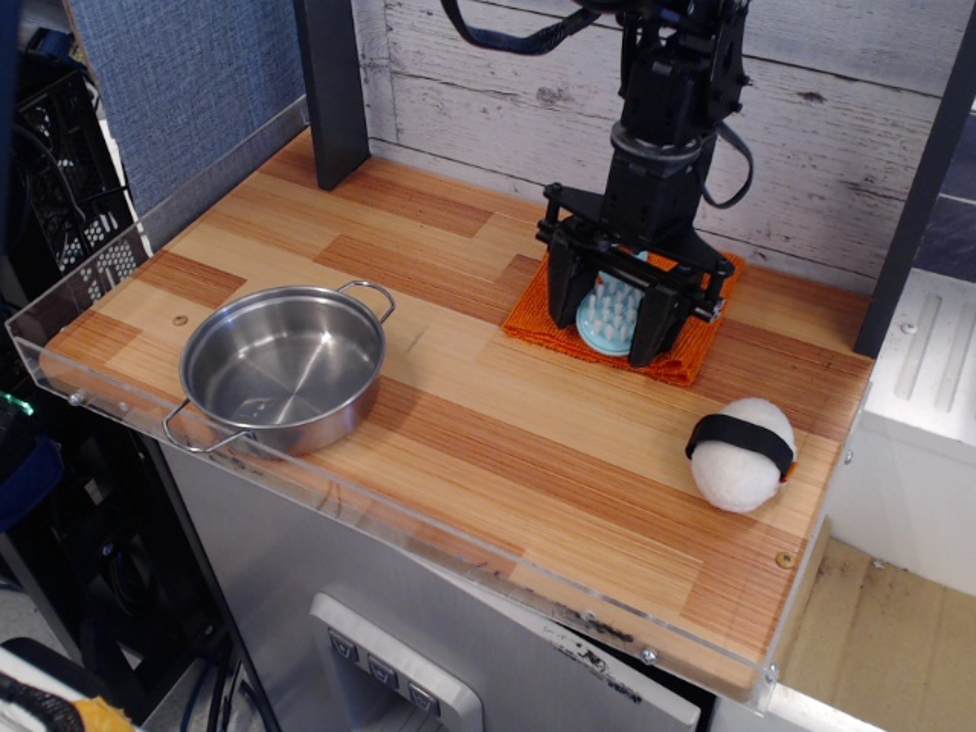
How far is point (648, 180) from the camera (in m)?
0.407
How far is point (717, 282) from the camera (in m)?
0.418
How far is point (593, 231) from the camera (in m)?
0.464
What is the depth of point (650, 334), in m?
0.438
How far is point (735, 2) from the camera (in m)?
0.354
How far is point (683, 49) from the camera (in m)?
0.401
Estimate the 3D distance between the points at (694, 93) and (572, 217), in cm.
9.5
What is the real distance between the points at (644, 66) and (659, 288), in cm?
9.9
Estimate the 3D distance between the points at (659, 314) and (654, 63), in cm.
11.2
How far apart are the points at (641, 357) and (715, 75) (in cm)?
13.7
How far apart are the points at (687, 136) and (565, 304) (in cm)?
10.9
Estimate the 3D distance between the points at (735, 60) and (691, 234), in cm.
8.4
